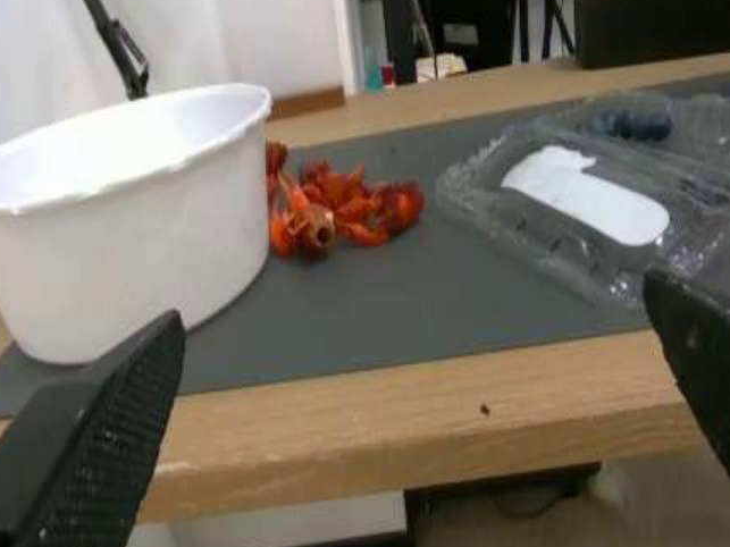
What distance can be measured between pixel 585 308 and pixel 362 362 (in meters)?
0.124

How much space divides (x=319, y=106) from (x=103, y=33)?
290mm

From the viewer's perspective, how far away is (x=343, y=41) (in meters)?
0.811

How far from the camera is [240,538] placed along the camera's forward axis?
3.795ft

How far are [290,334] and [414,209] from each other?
0.135 metres

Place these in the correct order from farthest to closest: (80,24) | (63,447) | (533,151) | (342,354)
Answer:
(80,24) → (533,151) → (342,354) → (63,447)

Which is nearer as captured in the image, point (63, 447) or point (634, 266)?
point (63, 447)

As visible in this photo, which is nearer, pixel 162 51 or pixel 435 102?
pixel 435 102

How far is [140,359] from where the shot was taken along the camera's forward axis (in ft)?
0.323

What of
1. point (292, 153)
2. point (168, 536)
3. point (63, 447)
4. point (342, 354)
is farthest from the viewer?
point (168, 536)

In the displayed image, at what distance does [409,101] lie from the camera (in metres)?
0.753

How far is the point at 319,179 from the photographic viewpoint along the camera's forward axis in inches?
18.12

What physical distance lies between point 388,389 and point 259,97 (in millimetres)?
225

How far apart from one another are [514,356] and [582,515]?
1.058 metres

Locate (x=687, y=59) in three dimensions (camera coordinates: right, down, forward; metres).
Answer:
(0.409, -0.204, 0.695)

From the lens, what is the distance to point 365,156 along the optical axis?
58.2 cm

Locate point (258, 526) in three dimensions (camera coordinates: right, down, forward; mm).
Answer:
(-221, 392, 1152)

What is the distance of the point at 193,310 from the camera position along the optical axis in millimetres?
352

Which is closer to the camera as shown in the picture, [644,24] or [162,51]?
[644,24]

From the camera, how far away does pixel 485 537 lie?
1188 mm

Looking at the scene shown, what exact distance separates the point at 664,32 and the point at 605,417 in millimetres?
594

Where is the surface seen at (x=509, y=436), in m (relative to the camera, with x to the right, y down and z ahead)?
(0.065, 0.055, 0.249)

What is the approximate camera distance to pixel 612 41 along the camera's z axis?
0.711 metres
